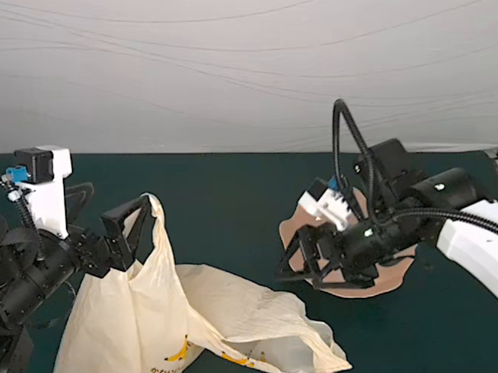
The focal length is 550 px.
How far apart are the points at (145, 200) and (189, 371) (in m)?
0.386
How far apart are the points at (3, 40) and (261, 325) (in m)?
0.736
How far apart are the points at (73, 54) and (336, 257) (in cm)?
68.6
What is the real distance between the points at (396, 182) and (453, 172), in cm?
6.4
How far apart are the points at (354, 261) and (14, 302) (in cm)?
40.4
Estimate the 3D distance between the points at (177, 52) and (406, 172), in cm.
58.7
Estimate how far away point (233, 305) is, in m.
0.788
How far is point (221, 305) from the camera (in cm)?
77.5
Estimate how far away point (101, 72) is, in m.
1.106
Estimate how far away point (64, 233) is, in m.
0.562
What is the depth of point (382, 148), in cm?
66.3
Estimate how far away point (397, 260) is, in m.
0.683
